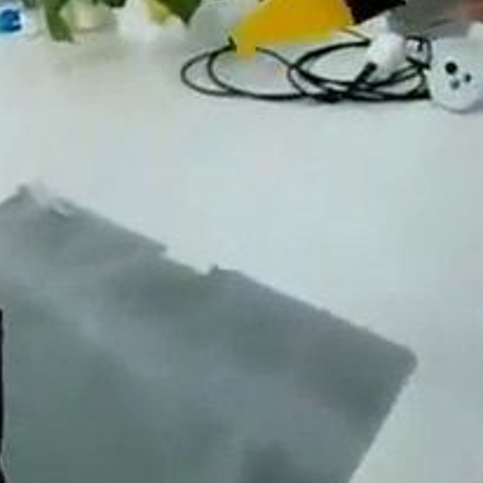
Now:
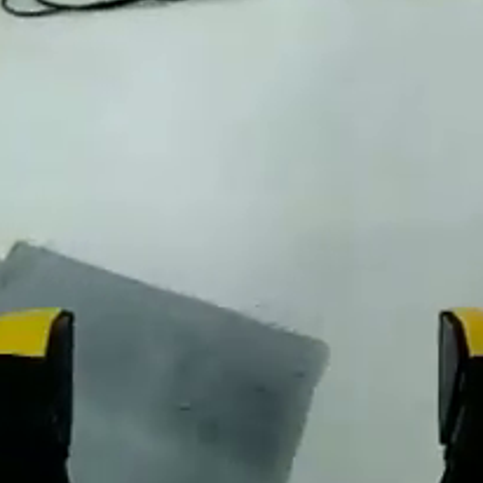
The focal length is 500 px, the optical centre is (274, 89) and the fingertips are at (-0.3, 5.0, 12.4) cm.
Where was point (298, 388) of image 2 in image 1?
[392, 382]
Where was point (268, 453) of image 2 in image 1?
[365, 419]
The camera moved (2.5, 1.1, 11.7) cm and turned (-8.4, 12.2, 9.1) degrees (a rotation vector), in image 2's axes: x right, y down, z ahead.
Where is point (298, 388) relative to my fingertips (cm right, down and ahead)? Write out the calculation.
In image 1: (392, 382)
Lens distortion: too large to triangulate
Estimated depth ≈ 15.6 cm
Right of the camera ≈ 0.9 cm
Down from the camera ≈ 10.7 cm
From the fingertips = (right, down, depth) − fingertips = (0.9, 10.7, 15.6) − (-0.3, 5.0, 12.4) = (1.2, 5.7, 3.2) cm
Between the fingers? no
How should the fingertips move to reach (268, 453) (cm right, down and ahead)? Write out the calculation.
In image 1: (365, 419)
Lens distortion: significant, but it mostly cancels in the depth
With the camera's turn undone = (365, 419) rotated by (8.4, -12.2, -9.1) degrees = (295, 308)
Parallax in y = 308 − 453 = -145 px
Pixels from centre = 308 − 89 = 219 px
Depth = (focal length × move down − pixels from centre × move ahead) / parallax = (500 × 1.1 − 219 × 11.7) / (-145) = (550 − 2562.3) / (-145) = -2012.3 / (-145) = 13.9 cm
Right of the camera ≈ -0.2 cm
Down from the camera ≈ 12.6 cm
From the fingertips = (right, down, depth) − fingertips = (-0.2, 12.6, 13.9) − (-0.3, 5.0, 12.4) = (0.1, 7.6, 1.5) cm
Between the fingers? no
